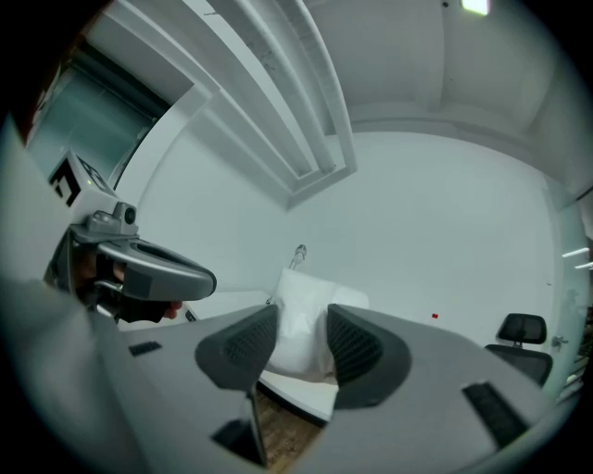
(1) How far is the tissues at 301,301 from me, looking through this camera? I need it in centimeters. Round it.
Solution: Around 11 centimeters.
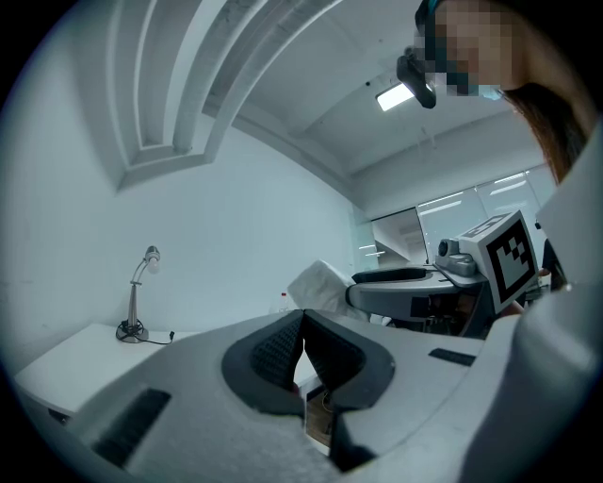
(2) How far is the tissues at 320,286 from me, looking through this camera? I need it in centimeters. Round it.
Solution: Around 16 centimeters.
